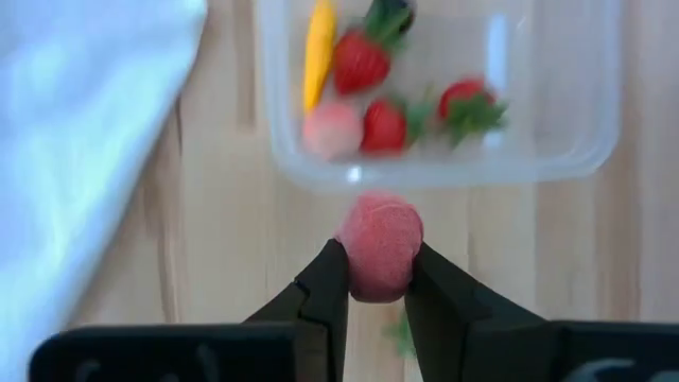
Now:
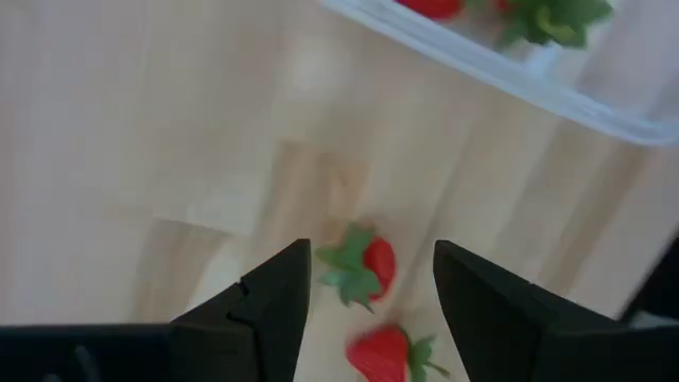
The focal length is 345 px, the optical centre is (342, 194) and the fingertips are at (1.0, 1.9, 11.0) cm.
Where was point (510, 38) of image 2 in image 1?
[462, 138]
